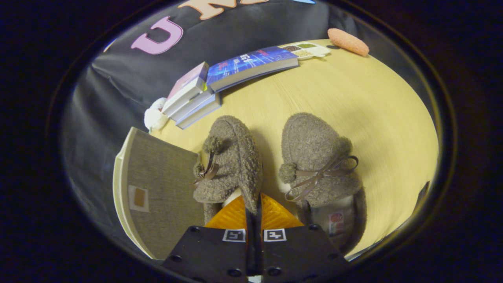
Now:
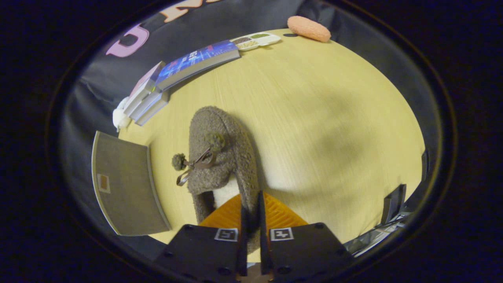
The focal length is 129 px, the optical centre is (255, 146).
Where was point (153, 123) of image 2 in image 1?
[201, 126]
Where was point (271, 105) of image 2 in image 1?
[349, 116]
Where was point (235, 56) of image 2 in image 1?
[295, 64]
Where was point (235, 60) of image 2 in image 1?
[295, 68]
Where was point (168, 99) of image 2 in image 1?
[221, 102]
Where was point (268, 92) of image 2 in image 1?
[343, 104]
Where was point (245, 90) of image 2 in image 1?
[320, 99]
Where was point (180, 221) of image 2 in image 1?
hidden
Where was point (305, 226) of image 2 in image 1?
on the gripper
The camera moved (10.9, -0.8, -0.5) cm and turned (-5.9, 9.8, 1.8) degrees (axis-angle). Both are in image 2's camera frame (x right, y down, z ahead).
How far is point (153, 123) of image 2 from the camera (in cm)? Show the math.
In image 1: (201, 126)
Lens distortion: too large to triangulate
Depth by eye ≈ 30.4 cm
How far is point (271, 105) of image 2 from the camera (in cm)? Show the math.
In image 1: (349, 116)
Lens distortion: too large to triangulate
Depth by eye ≈ 20.8 cm
